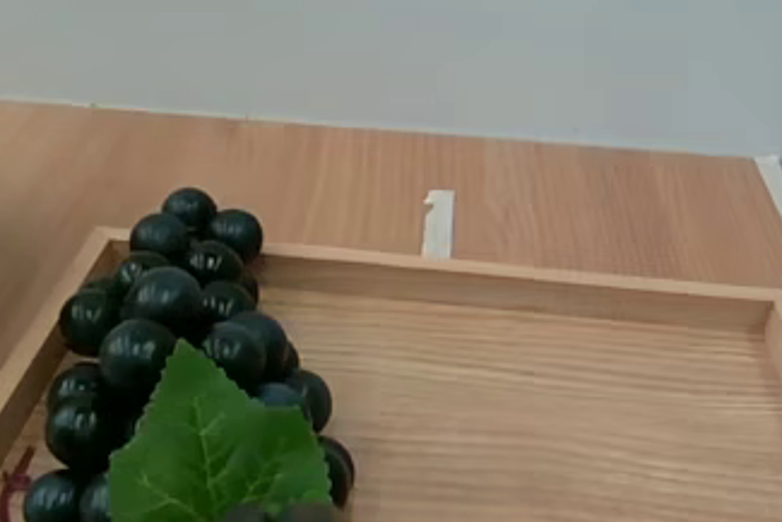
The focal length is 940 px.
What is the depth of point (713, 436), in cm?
29.9
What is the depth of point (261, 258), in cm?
34.8
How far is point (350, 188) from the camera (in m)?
0.435
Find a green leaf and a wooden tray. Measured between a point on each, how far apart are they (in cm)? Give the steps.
Green leaf: at (205, 451), depth ≈ 22.2 cm
Wooden tray: at (617, 515), depth ≈ 27.2 cm
Offset across the image ≈ 11.4 cm
Depth offset = 27.2 − 22.2 = 5.0 cm
Distance = √(offset across the image² + depth offset²) = √(11.4² + 5.0²) = 12.4 cm
